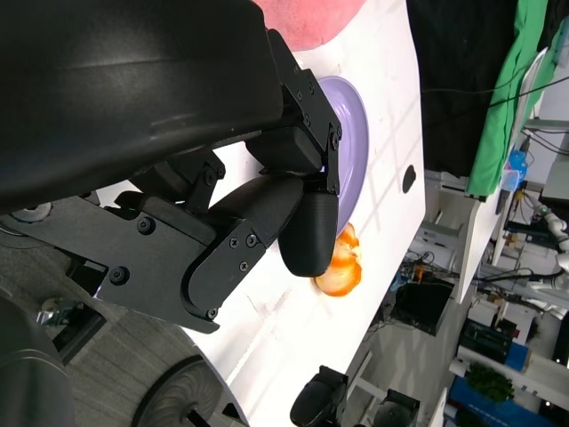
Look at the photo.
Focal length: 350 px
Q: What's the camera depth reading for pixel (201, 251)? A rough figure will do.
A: roughly 0.10 m
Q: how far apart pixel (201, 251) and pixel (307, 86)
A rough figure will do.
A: roughly 0.07 m
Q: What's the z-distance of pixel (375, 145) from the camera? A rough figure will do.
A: roughly 0.56 m
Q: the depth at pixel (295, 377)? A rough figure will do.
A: roughly 0.55 m
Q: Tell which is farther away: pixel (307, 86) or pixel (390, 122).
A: pixel (390, 122)
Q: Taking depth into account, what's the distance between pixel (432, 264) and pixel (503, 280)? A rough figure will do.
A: roughly 0.47 m
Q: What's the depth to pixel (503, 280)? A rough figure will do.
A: roughly 2.33 m
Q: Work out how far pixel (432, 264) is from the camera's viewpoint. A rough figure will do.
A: roughly 2.64 m
